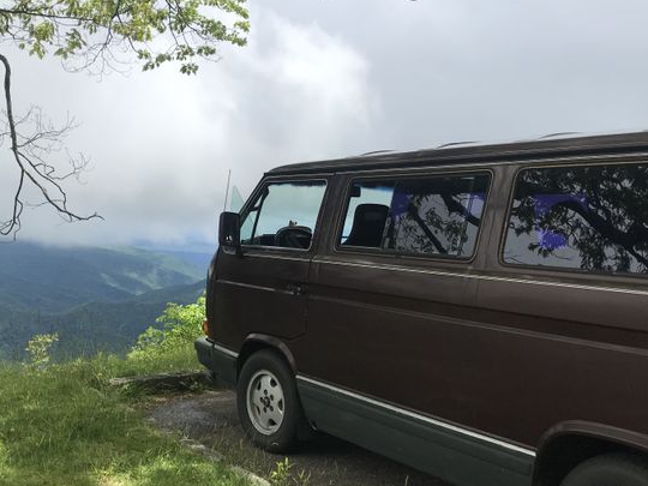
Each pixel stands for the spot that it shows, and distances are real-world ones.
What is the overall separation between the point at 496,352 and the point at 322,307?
57.7 inches

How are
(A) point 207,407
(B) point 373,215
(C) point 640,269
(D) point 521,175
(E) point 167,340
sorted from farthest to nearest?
(E) point 167,340
(A) point 207,407
(B) point 373,215
(D) point 521,175
(C) point 640,269

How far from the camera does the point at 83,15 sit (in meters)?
12.5

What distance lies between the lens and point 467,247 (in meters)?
3.43

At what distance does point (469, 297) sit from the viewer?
330 centimetres

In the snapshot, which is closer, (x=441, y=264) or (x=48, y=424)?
(x=441, y=264)

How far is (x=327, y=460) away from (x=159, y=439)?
52.2 inches

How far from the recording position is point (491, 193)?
11.0 ft

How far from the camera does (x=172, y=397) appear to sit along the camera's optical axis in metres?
6.62

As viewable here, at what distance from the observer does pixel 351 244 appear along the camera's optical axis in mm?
4265

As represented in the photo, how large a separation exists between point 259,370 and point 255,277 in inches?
29.5

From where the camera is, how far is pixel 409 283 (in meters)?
3.64

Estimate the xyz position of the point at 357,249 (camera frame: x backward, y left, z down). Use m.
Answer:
(-4.18, -0.23, 0.04)

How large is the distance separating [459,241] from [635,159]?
104 centimetres

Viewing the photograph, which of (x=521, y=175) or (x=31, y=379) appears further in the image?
(x=31, y=379)

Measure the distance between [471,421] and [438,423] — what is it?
23 cm

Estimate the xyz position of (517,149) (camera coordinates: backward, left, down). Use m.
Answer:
(-3.27, -1.04, -0.50)

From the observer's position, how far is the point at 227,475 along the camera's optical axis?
4.06 meters

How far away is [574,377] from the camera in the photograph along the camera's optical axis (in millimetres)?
2816

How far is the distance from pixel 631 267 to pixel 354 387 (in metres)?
1.93

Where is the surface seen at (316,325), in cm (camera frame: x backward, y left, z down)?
(-435, 5, 59)

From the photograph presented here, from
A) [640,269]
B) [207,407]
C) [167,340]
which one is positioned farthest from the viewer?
[167,340]
